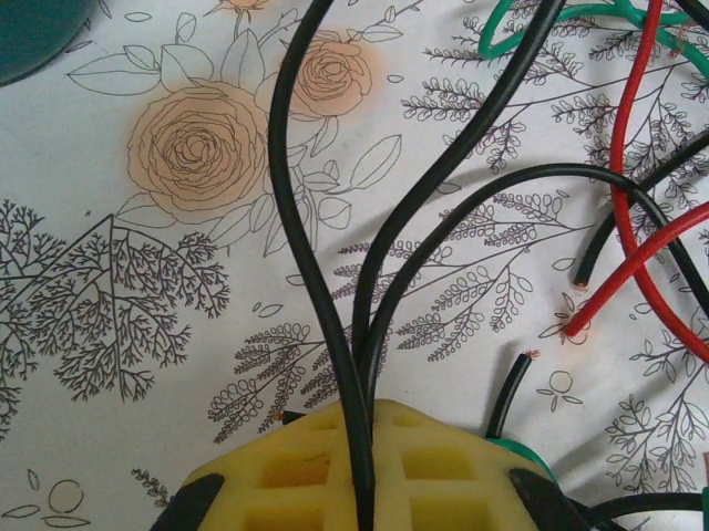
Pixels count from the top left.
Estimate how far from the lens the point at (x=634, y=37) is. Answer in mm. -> roughly 132 mm
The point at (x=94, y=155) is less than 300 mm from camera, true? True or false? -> true
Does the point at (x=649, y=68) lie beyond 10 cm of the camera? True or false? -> true
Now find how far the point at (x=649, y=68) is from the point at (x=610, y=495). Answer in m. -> roughly 0.122 m
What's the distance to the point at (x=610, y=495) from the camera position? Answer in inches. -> roughly 4.0 in
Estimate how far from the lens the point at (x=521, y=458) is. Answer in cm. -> roughly 6.7 cm
